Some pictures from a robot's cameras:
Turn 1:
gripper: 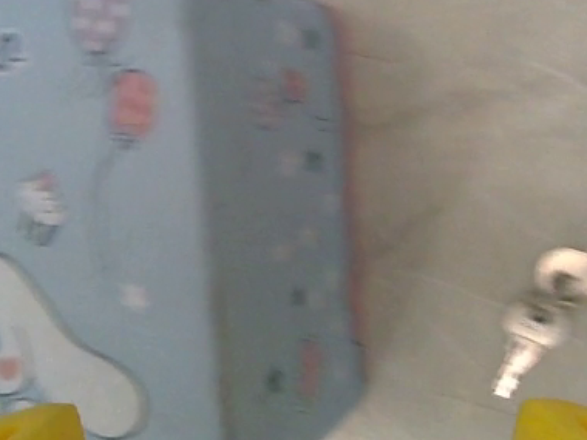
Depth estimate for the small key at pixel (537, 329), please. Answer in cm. 16
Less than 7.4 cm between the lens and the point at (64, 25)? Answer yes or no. No
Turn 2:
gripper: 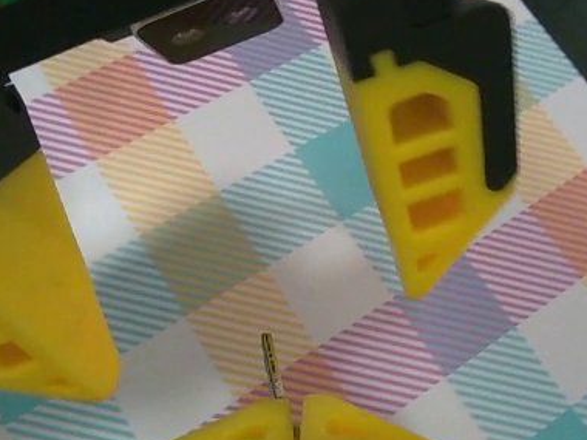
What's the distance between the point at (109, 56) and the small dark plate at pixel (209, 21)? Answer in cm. 47
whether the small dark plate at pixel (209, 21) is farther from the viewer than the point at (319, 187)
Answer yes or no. No
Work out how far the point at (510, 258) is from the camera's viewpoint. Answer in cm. 61
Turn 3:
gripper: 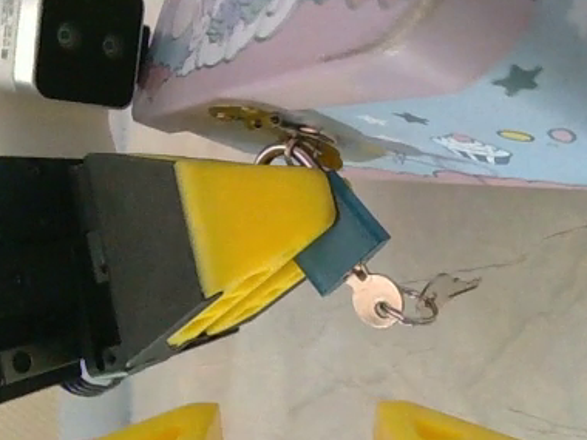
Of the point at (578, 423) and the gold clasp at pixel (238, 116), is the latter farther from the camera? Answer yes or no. No
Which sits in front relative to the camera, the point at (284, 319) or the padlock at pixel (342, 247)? padlock at pixel (342, 247)
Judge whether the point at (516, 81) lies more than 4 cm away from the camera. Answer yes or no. Yes
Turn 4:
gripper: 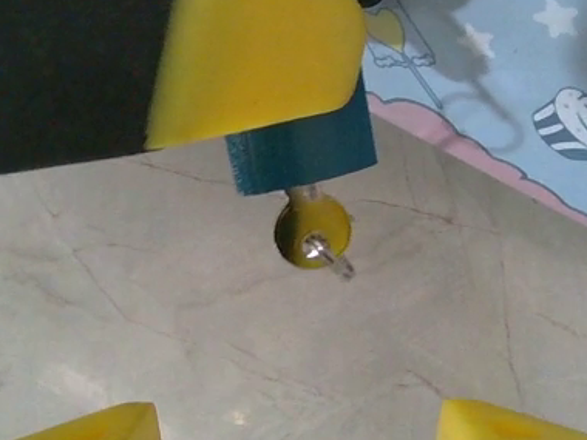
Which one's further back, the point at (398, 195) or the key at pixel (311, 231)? point at (398, 195)
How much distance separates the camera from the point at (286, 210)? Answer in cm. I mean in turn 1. 14
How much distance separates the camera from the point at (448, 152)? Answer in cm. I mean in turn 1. 16
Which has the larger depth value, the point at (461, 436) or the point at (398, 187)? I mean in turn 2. point at (461, 436)
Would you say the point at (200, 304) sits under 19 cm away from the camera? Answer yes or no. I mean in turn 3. Yes
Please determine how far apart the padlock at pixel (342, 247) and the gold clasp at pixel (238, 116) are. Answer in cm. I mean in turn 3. 4
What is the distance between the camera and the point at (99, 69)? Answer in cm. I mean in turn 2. 61
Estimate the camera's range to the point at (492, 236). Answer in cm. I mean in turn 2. 62
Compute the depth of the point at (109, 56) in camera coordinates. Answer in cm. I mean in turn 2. 62
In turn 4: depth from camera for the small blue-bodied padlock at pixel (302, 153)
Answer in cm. 10
